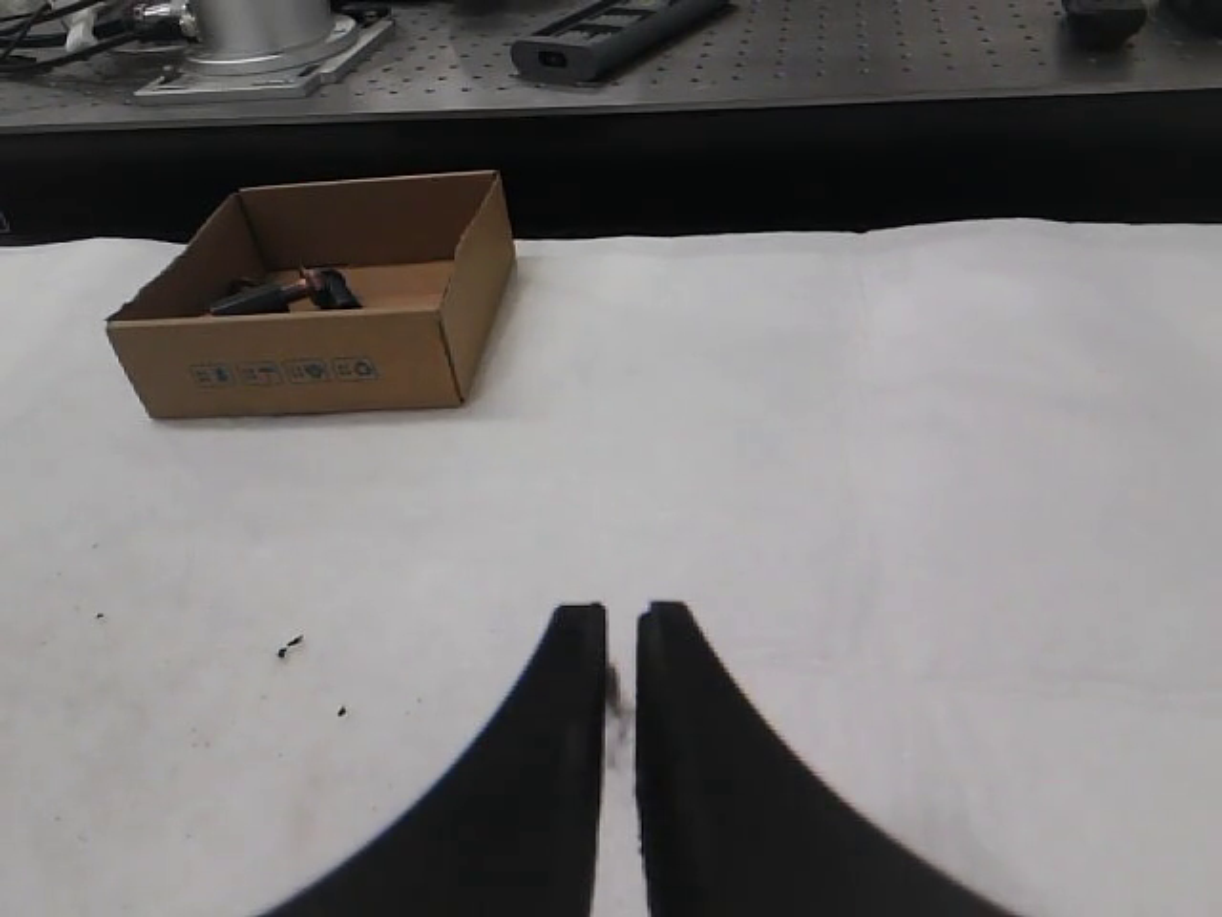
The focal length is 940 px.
<question>Is the cardboard box seen at 422,243 neither right of the centre nor in the exact middle of the photo?</question>
<answer>Yes</answer>
<question>Would shoving the cardboard box seen at 422,243 rightward bring it closer to the middle of the picture?</question>
<answer>Yes</answer>
